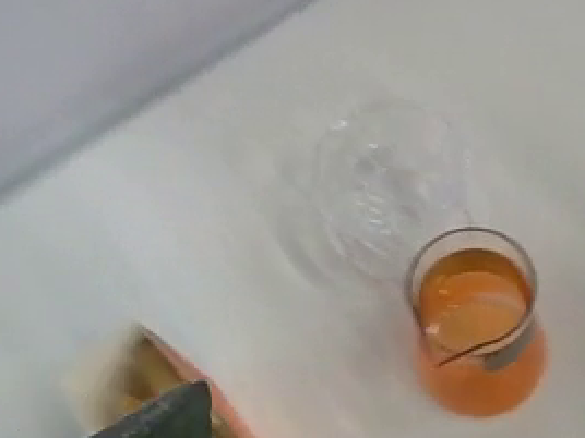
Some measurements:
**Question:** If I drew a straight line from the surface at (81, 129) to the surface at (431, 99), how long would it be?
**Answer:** About 28.4 centimeters.

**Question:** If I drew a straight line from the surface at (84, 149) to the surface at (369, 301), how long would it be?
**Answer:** About 27.5 centimeters.

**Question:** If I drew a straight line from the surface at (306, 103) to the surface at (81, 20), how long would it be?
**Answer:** About 17.2 centimeters.

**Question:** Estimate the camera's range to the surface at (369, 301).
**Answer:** Close to 61.0 centimeters.

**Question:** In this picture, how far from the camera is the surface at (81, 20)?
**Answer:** 66.2 centimeters or so.

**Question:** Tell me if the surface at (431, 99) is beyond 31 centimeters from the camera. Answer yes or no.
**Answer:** yes

